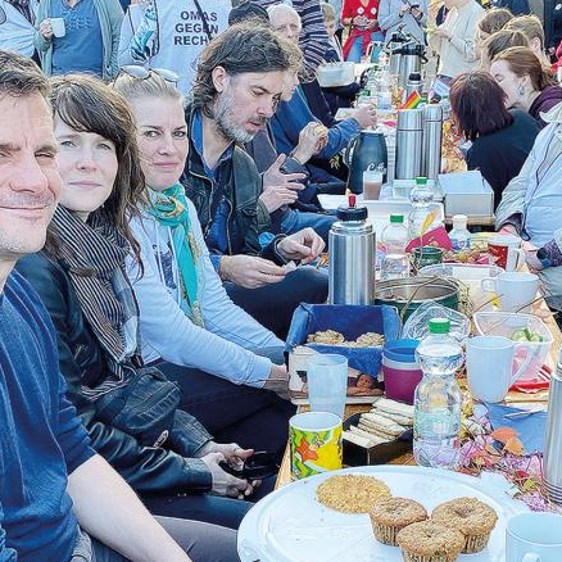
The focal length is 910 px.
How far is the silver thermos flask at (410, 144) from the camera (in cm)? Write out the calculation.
Endpoints: (409, 108), (407, 179)
True size ~ 37.4 cm
Size in pixels = sqrt((409 - 407)**2 + (179 - 108)**2) = 71 px
Depth = focal length * true size / size in pixels = 910 * 37.4 / 71 = 479.4 cm
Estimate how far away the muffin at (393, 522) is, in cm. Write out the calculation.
Endpoints: (375, 538), (417, 501)
True size ~ 9.3 cm
Size in pixels = sqrt((417 - 375)**2 + (538 - 501)**2) = 56 px
Depth = focal length * true size / size in pixels = 910 * 9.3 / 56 = 151.1 cm
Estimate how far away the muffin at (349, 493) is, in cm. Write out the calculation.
Endpoints: (315, 494), (391, 494)
True size ~ 13.8 cm
Size in pixels = 391 - 315 = 76 px
Depth = focal length * true size / size in pixels = 910 * 13.8 / 76 = 165.2 cm
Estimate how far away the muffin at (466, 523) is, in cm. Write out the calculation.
Endpoints: (441, 503), (484, 548)
True size ~ 10.3 cm
Size in pixels = sqrt((484 - 441)**2 + (548 - 503)**2) = 62 px
Depth = focal length * true size / size in pixels = 910 * 10.3 / 62 = 151.2 cm
